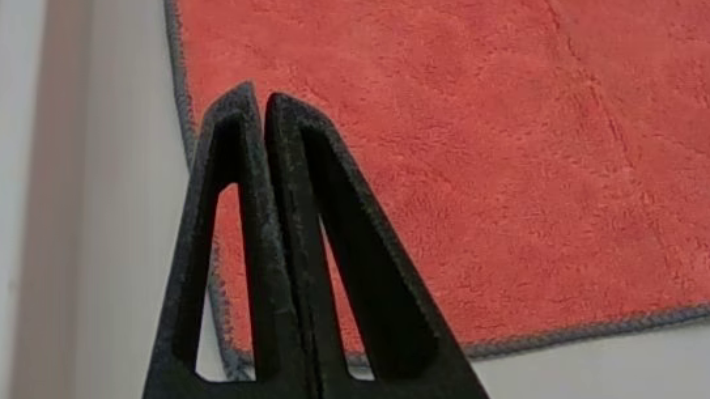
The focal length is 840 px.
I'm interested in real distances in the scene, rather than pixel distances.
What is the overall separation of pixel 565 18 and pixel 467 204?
8.8cm

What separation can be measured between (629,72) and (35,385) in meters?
0.223

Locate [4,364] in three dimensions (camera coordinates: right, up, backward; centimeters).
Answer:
(-8.0, -3.8, -18.5)

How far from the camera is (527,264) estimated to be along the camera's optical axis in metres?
0.271

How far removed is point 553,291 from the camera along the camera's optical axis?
0.268 metres

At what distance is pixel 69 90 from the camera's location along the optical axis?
261mm

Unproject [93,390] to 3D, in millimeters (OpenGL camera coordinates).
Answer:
(-77, -56, -241)

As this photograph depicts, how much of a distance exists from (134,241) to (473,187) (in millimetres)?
110

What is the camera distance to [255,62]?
0.954ft

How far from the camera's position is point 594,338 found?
266 mm

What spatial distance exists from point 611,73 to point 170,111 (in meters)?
0.154

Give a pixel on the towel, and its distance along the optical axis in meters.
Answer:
[585,71], 0.308 meters

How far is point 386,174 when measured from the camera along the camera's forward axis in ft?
0.910

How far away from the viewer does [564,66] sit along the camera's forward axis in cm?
30.8

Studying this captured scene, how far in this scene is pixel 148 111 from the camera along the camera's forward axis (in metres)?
0.286
